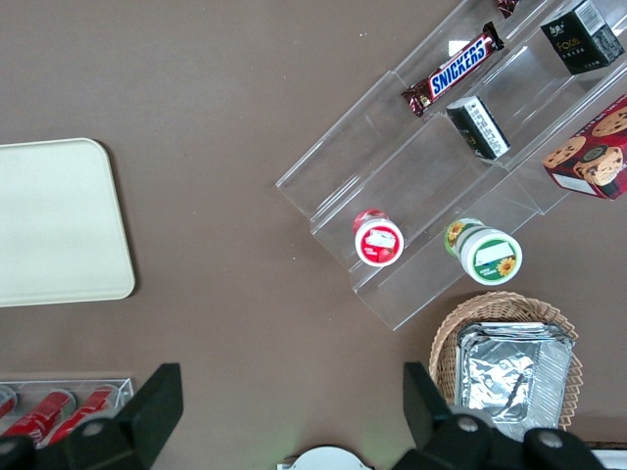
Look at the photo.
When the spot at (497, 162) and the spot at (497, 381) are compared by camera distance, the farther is the spot at (497, 381).
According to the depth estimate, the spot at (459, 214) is 58.0 cm from the camera.
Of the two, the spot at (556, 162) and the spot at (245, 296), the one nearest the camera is the spot at (556, 162).
